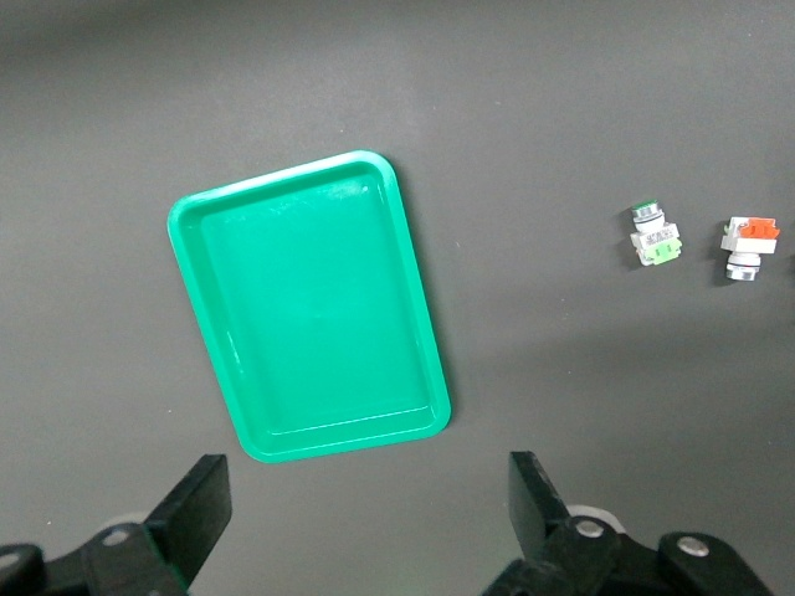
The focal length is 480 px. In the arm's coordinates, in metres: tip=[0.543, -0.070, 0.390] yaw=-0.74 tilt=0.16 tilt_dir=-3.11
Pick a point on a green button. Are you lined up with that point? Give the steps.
Green button: pixel (655, 234)
Spot straight below the gripper: (432, 289)
Gap right in the image ≈ 0.226 m
Gap up in the image ≈ 0.063 m
Image right, in the arm's axes = (cos(yaw), sin(yaw)) = (cos(-0.74), sin(-0.74)) = (0.738, -0.674)
Image up, in the arm's axes = (-sin(yaw), cos(yaw)) = (0.674, 0.738)
Move = gap right × image right + gap up × image up = 0.226 × (0.738, -0.674) + 0.063 × (0.674, 0.738) = (0.209, -0.106) m
Goal = tip + move = (0.543, -0.070) + (0.209, -0.106) = (0.752, -0.176) m
Distance to move = √(0.209² + (-0.106)²) = 0.234 m
Lined up (within 0.02 m)? 0.234 ≥ 0.02, so no
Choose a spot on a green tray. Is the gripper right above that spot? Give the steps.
Green tray: pixel (309, 306)
Spot straight below the gripper: (432, 289)
Gap right in the image ≈ -0.144 m
Gap up in the image ≈ -0.020 m
Image right, in the arm's axes = (cos(yaw), sin(yaw)) = (cos(-0.74), sin(-0.74)) = (0.738, -0.674)
Image up, in the arm's axes = (-sin(yaw), cos(yaw)) = (0.674, 0.738)
Move = gap right × image right + gap up × image up = -0.144 × (0.738, -0.674) + (-0.020) × (0.674, 0.738) = (-0.120, 0.082) m
Goal = tip + move = (0.543, -0.070) + (-0.120, 0.082) = (0.423, 0.012) m
Distance to move = √((-0.120)² + 0.082²) = 0.145 m
Lined up (within 0.02 m)? 0.145 ≥ 0.02, so no
